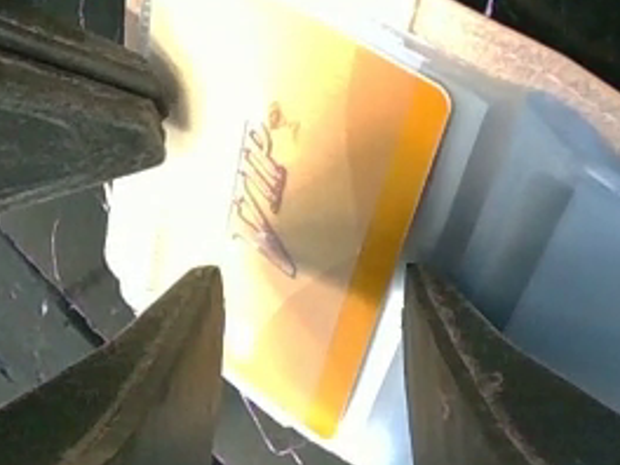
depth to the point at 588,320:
12.4 centimetres
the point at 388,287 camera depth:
15.1 centimetres
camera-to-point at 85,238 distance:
24.0 centimetres
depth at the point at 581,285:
12.3 centimetres
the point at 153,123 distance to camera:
14.6 centimetres
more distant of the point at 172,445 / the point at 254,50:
the point at 254,50
